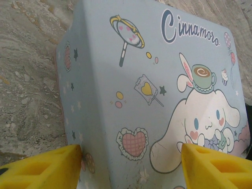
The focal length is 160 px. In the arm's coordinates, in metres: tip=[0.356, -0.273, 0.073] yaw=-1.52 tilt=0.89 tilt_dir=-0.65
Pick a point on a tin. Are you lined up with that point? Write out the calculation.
Tin: at (130, 78)
Going straight down, the gripper lands at: (130, 152)
Error right in the picture ≈ -0.013 m
Error up in the picture ≈ 0.041 m
Picture right, in the arm's axes = (cos(yaw), sin(yaw)) = (cos(-1.52), sin(-1.52)) = (0.051, -0.999)
Picture up, in the arm's axes = (-sin(yaw), cos(yaw)) = (0.999, 0.051)
Move = error right × picture right + error up × picture up = -0.013 × (0.051, -0.999) + 0.041 × (0.999, 0.051) = (0.040, 0.015) m
New position = tip + move = (0.356, -0.273) + (0.040, 0.015) = (0.396, -0.258) m
Length of the move = √(0.040² + 0.015²) = 0.043 m
Lined up (within 0.02 m)? 0.043 ≥ 0.02, so no
